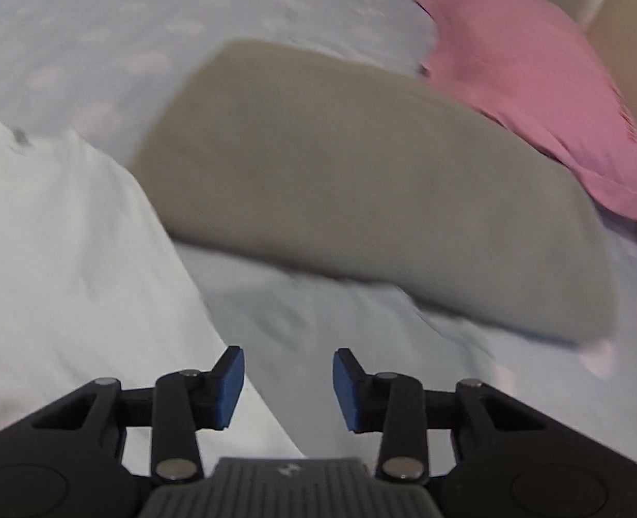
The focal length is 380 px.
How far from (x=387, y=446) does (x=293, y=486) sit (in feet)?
0.067

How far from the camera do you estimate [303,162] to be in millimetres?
325

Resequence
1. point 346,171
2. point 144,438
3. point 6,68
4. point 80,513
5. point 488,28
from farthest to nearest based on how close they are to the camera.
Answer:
1. point 488,28
2. point 6,68
3. point 346,171
4. point 144,438
5. point 80,513

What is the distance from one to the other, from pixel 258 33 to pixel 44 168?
426 millimetres

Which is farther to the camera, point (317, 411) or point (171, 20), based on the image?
point (171, 20)

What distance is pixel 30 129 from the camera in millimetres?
368

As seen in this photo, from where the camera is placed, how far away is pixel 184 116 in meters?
0.332

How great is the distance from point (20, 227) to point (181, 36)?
425 millimetres

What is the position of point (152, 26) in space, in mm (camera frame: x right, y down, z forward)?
(-288, -419, 551)

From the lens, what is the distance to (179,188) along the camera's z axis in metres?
0.310

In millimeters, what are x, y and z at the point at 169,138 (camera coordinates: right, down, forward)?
(-134, -111, 321)

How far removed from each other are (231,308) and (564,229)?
338 mm

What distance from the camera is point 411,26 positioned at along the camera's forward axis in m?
0.755

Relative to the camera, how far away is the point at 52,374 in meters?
0.238

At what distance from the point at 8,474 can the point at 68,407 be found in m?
0.031

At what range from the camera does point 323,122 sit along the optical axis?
0.341 m

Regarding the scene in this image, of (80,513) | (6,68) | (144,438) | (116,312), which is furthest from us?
(6,68)

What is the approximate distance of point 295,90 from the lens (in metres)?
0.356

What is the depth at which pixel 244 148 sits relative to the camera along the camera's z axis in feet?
1.073

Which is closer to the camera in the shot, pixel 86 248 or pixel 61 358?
pixel 61 358

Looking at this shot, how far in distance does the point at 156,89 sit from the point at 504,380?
20.84 inches

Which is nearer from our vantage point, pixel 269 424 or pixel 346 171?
pixel 269 424

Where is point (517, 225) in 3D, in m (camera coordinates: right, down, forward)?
(0.193, -0.032, 0.337)
